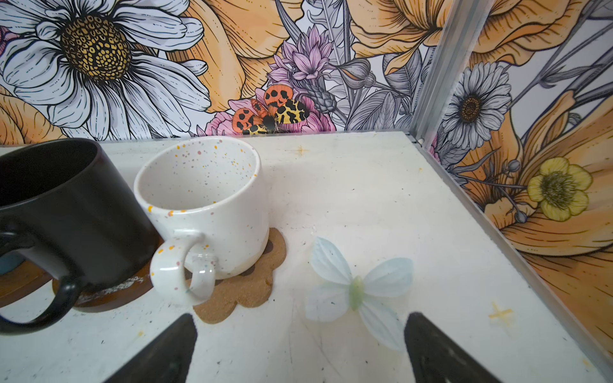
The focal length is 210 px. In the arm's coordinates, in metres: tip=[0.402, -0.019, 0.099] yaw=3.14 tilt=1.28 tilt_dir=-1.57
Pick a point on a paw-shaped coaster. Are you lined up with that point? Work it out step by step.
Paw-shaped coaster: at (245, 295)
Spot straight below the gripper: (299, 373)
Error right in the image ~ -0.048 m
Error up in the image ~ 0.053 m
Image right, in the arm's axes = (cos(yaw), sin(yaw)) = (cos(3.14), sin(3.14)) = (-1.000, 0.002)
Image up, in the arm's axes = (-sin(yaw), cos(yaw)) = (-0.002, -1.000)
Move = error right * image right + error up * image up = -0.048 * (-1.000, 0.002) + 0.053 * (-0.002, -1.000) = (0.048, -0.053) m
Target = tip + move = (0.402, -0.019) + (0.048, -0.053) = (0.450, -0.072) m
Distance to move = sqrt(0.048**2 + (-0.053)**2) = 0.072 m
Lined up (within 0.02 m)? 0.072 >= 0.02, so no
